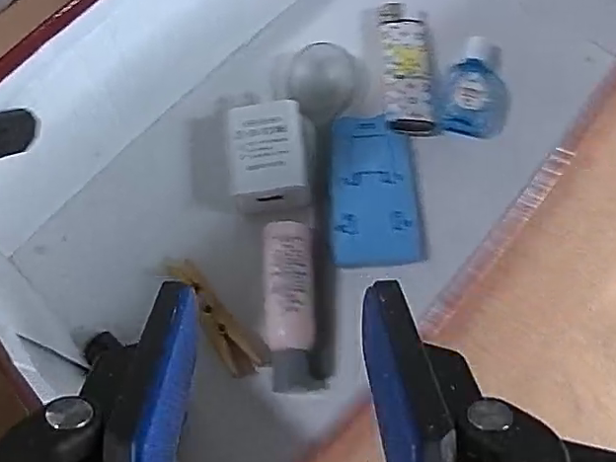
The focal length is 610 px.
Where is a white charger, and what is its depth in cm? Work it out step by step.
Location: (267, 153)
Edge pixels: (229, 160), (304, 152)
Size in pixels = √((304 - 229)² + (160 - 152)²) = 75 px
Real size ≈ 3.4 cm
Distance from the camera = focal length × real size / size in pixels = 610 × 3.4 / 75 = 27.7 cm
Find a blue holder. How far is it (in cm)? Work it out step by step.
Location: (375, 192)
Edge pixels: (328, 194), (419, 189)
Size in pixels = √((419 - 328)² + (194 - 189)²) = 91 px
Real size ≈ 4.2 cm
Distance from the camera = focal length × real size / size in pixels = 610 × 4.2 / 91 = 28.2 cm
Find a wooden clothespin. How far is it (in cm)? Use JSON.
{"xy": [222, 326], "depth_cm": 25.2}
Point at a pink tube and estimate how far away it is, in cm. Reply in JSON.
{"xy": [291, 276], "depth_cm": 24.8}
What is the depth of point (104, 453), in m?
0.072
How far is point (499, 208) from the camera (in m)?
0.269
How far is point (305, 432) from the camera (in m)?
0.231
